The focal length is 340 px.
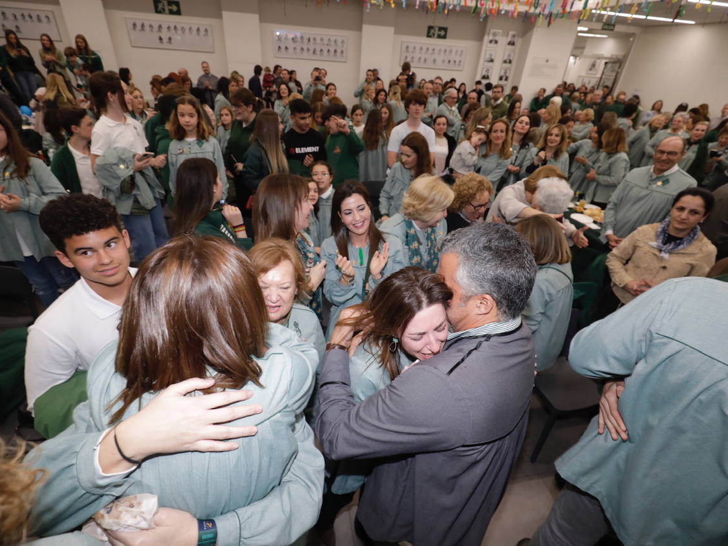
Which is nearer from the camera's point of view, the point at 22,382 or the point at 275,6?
the point at 22,382

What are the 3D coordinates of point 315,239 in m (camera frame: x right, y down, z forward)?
(-0.46, -0.32, 3.23)

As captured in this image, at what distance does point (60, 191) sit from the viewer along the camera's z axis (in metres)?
2.81

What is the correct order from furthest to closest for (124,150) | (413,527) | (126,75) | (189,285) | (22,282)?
1. (126,75)
2. (124,150)
3. (22,282)
4. (413,527)
5. (189,285)

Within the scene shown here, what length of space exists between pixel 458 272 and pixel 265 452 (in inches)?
37.4

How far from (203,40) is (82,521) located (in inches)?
524

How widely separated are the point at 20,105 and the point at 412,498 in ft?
39.6

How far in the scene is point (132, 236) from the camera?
3.74m

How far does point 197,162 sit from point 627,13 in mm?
13289

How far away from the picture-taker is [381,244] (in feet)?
8.50

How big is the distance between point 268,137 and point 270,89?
7056 mm

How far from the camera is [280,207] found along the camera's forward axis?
2346 millimetres

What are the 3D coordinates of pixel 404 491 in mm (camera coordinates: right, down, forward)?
(165, 882, 1378)

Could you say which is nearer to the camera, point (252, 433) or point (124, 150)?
point (252, 433)

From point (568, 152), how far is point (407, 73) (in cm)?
593

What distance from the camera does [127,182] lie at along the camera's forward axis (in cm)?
329

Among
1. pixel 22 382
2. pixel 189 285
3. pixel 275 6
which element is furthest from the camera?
pixel 275 6

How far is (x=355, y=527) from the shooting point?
193cm

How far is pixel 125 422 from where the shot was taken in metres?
0.78

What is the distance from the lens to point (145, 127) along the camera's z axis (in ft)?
18.1

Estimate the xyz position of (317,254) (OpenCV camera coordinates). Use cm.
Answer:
(-39, -16, 286)

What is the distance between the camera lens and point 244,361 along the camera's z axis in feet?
2.83

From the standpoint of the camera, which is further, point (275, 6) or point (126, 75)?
point (275, 6)
